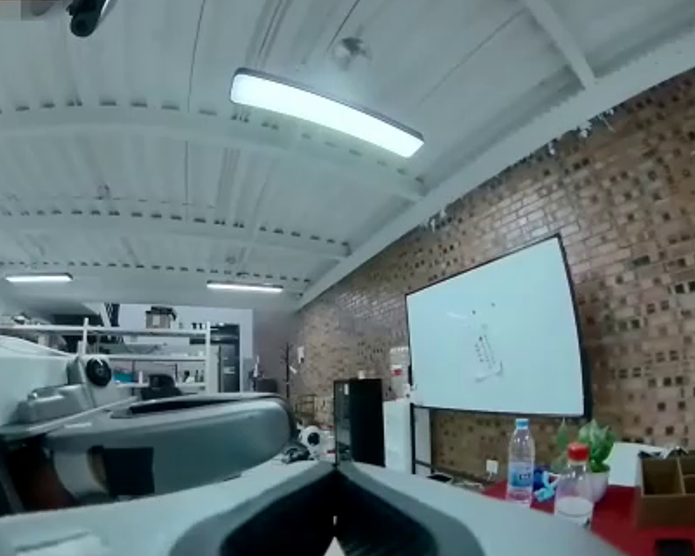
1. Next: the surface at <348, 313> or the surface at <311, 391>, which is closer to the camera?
the surface at <348, 313>
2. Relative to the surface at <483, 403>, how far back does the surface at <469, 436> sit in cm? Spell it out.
thirty-one centimetres
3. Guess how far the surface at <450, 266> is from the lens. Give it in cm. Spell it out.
two hundred twenty centimetres
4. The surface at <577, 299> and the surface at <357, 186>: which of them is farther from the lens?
the surface at <357, 186>
